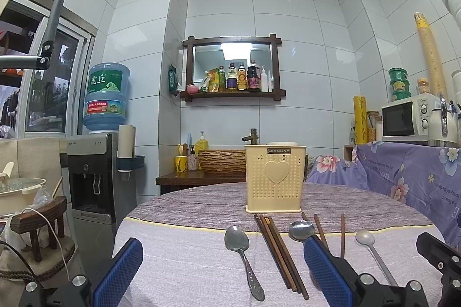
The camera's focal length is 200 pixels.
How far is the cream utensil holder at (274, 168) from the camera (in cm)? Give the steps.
Physical size ≈ 13.2 cm
Opposite edges: (246, 179), (303, 179)
Apparent size = 303 − 246 = 57 px
Depth = focal length × physical size / apparent size = 200 × 13.2 / 57 = 46.3 cm
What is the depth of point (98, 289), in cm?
5.9
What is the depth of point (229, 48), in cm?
135.8
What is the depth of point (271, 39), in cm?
126.4
